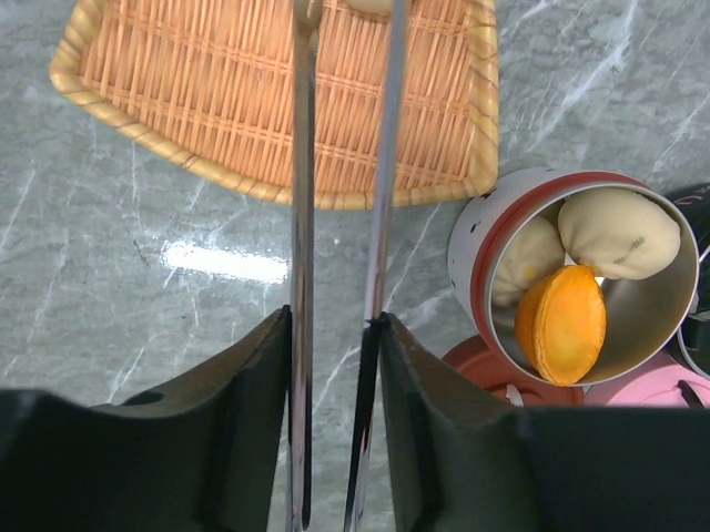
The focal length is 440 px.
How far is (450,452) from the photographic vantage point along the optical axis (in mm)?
47

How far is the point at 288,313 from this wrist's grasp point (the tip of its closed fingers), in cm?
1.8

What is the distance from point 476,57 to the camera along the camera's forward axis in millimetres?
226

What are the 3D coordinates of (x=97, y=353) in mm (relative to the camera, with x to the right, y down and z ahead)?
(-178, 58, 298)

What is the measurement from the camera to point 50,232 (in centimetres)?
27.3

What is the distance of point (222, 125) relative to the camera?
24.3cm

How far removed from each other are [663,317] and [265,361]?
0.754 ft

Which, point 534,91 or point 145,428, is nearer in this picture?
point 145,428

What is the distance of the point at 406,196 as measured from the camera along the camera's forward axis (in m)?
0.246

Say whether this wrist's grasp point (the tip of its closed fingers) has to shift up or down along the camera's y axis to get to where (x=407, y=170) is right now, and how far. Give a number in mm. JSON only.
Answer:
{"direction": "up", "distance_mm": 74}

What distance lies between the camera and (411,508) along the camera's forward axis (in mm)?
71

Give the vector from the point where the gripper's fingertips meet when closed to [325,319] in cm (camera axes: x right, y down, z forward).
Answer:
(-1.3, 1.7, 15.0)

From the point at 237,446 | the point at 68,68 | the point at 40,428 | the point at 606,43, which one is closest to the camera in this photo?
the point at 40,428

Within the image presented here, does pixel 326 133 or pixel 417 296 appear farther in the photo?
pixel 417 296

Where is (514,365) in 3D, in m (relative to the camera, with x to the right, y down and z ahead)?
(0.084, 0.051, 0.227)

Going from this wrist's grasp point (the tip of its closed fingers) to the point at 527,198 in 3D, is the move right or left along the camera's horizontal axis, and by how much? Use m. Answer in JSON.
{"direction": "right", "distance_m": 0.091}

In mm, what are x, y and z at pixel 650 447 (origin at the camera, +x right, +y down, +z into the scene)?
(22, 13, 32)

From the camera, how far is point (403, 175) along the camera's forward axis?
25.1cm

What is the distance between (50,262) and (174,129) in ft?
0.423

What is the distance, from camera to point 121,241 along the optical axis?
277mm

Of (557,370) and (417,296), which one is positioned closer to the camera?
(557,370)

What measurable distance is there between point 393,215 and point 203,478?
229 millimetres

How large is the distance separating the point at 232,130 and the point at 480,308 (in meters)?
0.168

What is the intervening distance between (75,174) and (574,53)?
1.019 feet

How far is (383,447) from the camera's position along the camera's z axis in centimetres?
33.4

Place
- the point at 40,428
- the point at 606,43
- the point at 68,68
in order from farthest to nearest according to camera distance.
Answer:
the point at 606,43
the point at 68,68
the point at 40,428

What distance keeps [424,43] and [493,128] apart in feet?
0.195
